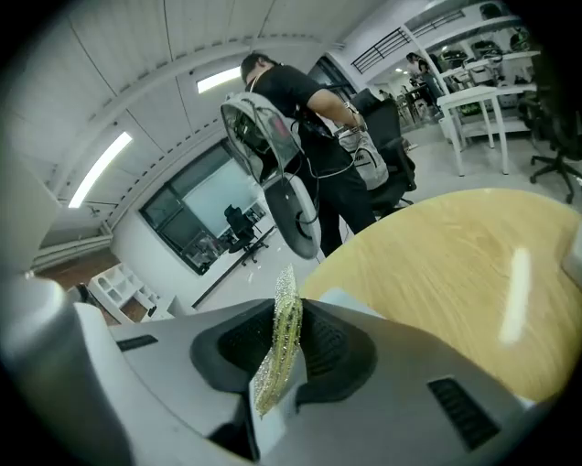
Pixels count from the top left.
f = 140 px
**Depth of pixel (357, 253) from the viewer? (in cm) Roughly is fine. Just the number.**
27

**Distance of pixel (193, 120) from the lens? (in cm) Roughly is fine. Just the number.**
201

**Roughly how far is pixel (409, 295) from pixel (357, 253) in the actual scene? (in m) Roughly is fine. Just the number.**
0.13

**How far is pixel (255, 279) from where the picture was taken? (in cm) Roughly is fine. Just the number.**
218

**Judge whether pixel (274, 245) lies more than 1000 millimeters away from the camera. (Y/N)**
Y

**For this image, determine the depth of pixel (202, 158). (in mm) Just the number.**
3110

